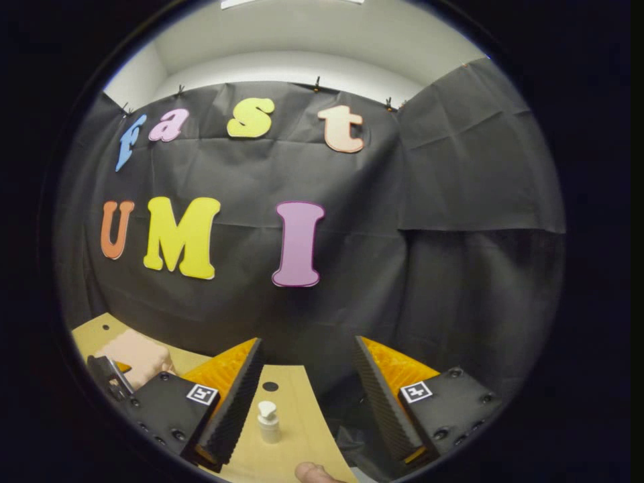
Depth of the surface at <216, 192> from the viewer, in cm? Return JSON. Answer: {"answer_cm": 68.0}
The surface at <251, 149>: less than 50 cm from camera? Return JSON. Answer: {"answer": false}
If I'm looking through this camera, how far away is the surface at <186, 233>, in cm? Return JSON. Answer: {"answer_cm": 64.1}
Of the surface at <192, 301> and the surface at <415, 117>, which one is farther from the camera? Return JSON. Answer: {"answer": "surface at <415, 117>"}
Find the distance between the surface at <350, 235> and the camera. In cm, please. Return JSON. Answer: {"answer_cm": 77.5}
Camera-to-surface at <164, 140> range, in cm? Return JSON. Answer: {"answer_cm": 64.6}
